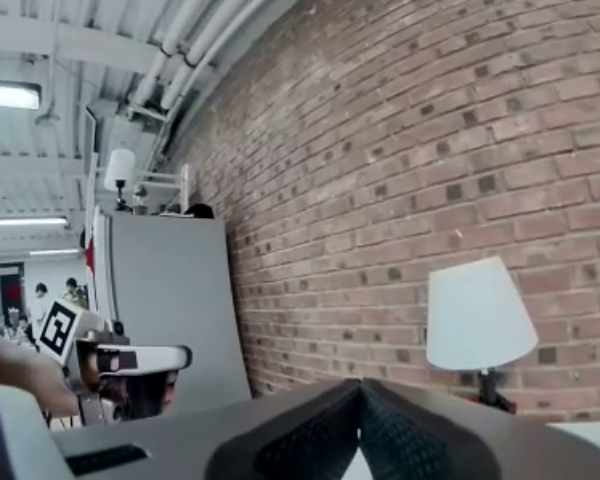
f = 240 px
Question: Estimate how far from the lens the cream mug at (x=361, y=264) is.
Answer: I don't see the cream mug anywhere in the frame.

